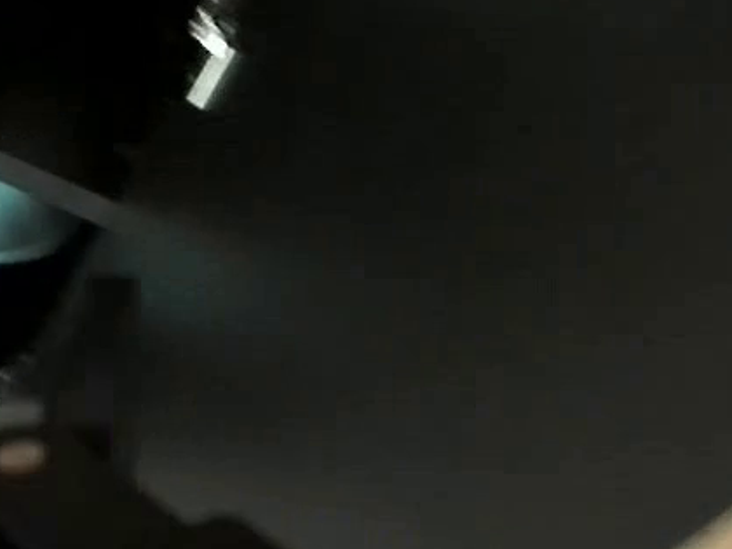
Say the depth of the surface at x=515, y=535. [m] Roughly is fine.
0.35 metres
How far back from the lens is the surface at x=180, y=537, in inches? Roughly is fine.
4 inches
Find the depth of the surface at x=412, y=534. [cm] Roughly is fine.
40 centimetres
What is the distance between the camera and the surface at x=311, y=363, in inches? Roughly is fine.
20 inches
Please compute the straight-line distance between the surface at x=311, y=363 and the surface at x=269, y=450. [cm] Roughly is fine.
5 centimetres
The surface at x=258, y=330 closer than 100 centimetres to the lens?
yes
